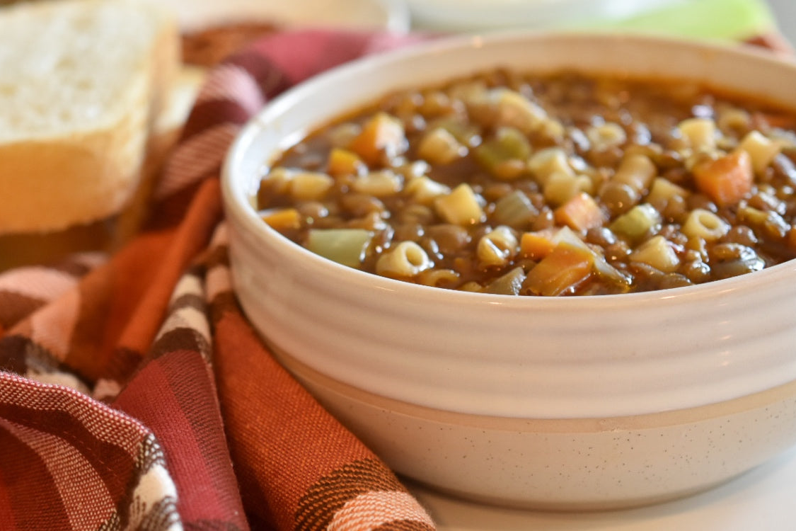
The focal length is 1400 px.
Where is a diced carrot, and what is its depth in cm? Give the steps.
Position in the image: (559, 271)
Edge pixels: (526, 288), (587, 256)
Size in pixels = √((587 - 526)² + (288 - 256)²) = 69 px
Real size ≈ 1.4 cm
Depth = focal length · real size / size in pixels = 1400 · 1.4 / 69 = 28.4 cm
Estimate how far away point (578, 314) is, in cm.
25.6
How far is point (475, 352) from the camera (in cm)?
26.4
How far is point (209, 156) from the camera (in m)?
0.385
